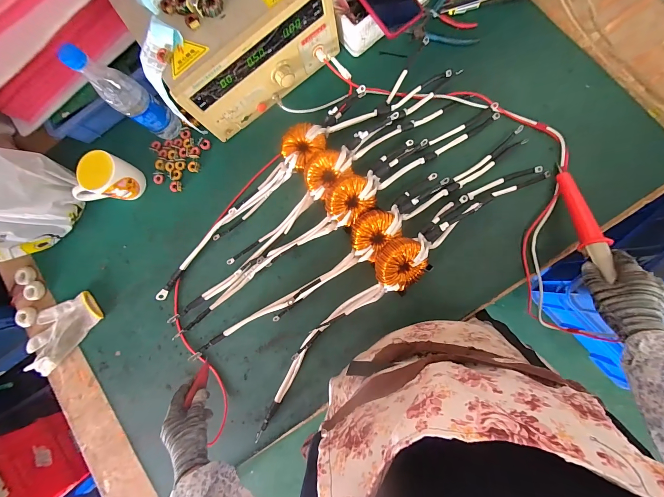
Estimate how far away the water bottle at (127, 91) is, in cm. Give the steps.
Edges: (59, 47), (179, 133)
Real size ≈ 28.2 cm
Apparent size = √((179 − 59)² + (133 − 47)²) = 148 px
Focal length ≈ 290 px
Distance from the camera = focal length × real size ÷ apparent size = 290 × 28.2 ÷ 148 = 55.3 cm
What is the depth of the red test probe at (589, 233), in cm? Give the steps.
Edges: (556, 178), (616, 277)
Real size ≈ 19.2 cm
Apparent size = √((616 − 556)² + (277 − 178)²) = 116 px
Distance from the camera = focal length × real size ÷ apparent size = 290 × 19.2 ÷ 116 = 48.0 cm
